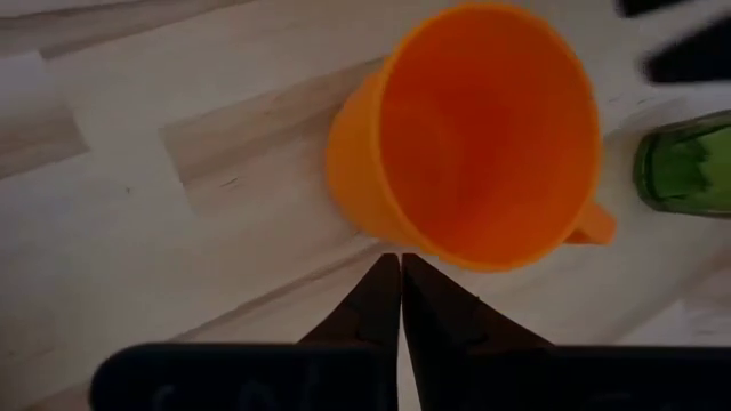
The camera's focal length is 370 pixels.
Prompt: Up or down in the image to point at the small orange mug?
Response: Up

Prompt: Should the jaws be shifted right to match up with the small orange mug?
Response: Yes

Prompt: Along the approach axis only, how far from the fingertips to the small orange mug, in inches? A rough figure will do.
Response: Around 3 inches

